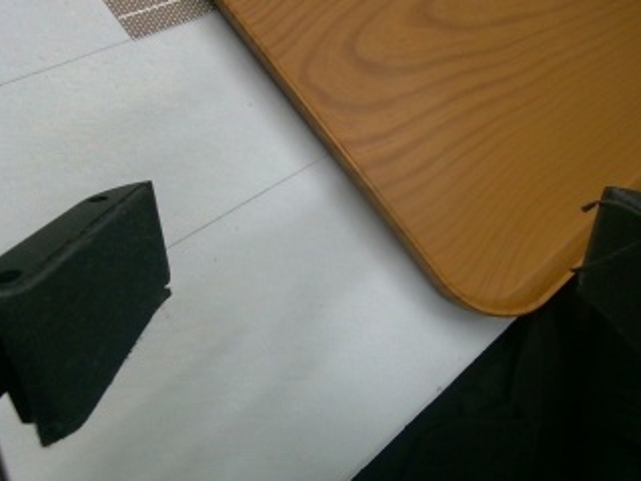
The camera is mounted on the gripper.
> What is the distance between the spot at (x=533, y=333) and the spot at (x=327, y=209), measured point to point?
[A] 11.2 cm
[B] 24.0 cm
A
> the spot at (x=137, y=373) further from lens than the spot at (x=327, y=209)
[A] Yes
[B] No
B
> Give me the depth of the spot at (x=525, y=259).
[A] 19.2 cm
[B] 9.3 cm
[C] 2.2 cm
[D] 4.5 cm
A
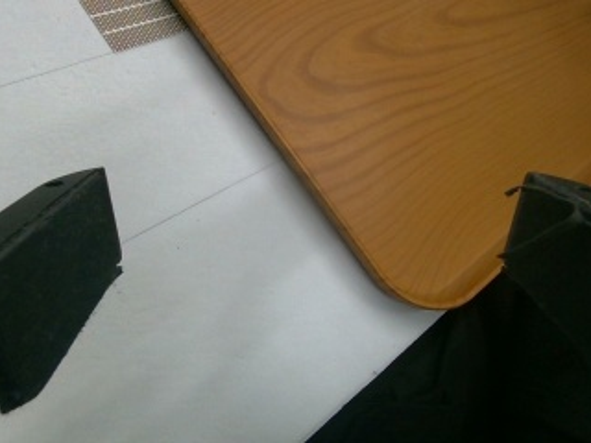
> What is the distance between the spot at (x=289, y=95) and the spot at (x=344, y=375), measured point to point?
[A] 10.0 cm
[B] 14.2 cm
B
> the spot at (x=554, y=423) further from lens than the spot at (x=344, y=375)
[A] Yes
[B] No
A
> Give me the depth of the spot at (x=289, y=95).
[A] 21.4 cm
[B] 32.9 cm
A
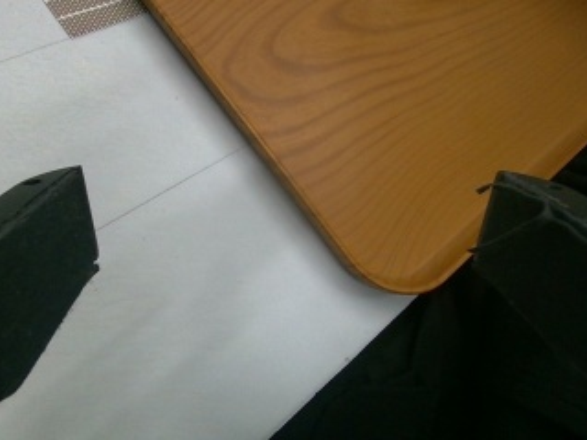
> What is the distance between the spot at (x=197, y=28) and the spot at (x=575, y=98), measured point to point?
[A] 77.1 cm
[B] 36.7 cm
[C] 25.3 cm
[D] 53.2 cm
C
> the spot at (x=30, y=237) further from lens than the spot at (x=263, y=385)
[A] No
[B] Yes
A
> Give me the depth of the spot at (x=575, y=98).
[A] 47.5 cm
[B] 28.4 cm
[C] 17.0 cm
B
